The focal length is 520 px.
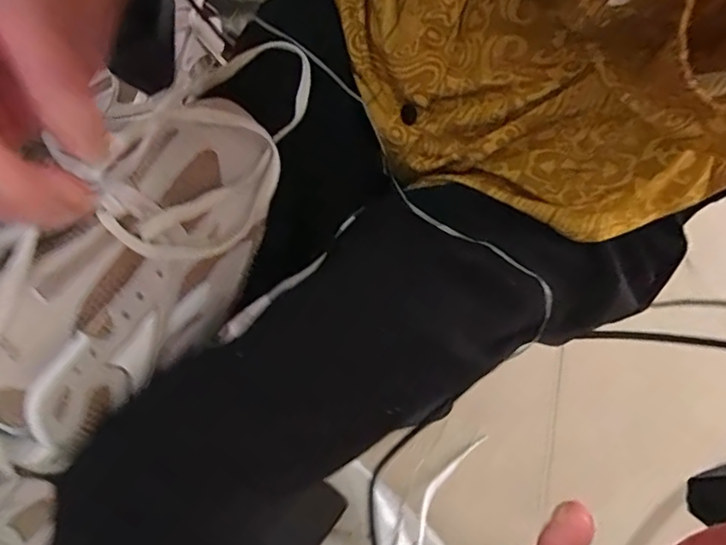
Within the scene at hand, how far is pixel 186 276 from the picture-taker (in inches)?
11.26

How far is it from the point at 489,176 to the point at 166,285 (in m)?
0.198

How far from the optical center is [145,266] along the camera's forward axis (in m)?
0.268

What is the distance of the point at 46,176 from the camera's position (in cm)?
16.4

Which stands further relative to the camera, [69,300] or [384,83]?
[384,83]

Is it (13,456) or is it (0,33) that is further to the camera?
(13,456)

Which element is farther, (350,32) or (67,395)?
(350,32)

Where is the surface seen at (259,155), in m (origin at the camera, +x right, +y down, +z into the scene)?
(-0.062, -0.068, 0.303)

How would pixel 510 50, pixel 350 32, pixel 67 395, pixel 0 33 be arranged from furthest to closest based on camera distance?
pixel 350 32 → pixel 510 50 → pixel 67 395 → pixel 0 33

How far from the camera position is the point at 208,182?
0.286 metres

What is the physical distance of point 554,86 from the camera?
0.285 m

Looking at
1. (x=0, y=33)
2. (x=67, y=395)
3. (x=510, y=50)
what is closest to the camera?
(x=0, y=33)

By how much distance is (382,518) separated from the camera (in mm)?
514

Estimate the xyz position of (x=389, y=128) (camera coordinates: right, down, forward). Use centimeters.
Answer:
(1.5, -9.2, 34.4)

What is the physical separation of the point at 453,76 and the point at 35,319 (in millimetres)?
260

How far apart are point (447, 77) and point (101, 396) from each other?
0.257 metres

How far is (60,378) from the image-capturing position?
0.772ft

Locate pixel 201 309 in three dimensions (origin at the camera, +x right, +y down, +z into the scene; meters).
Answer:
(-0.098, 0.023, 0.300)

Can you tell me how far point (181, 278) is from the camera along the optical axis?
0.283 metres

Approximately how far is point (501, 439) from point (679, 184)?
430 mm

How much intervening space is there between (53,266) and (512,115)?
261mm

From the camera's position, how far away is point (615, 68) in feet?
0.853

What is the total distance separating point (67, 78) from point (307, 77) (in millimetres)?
176
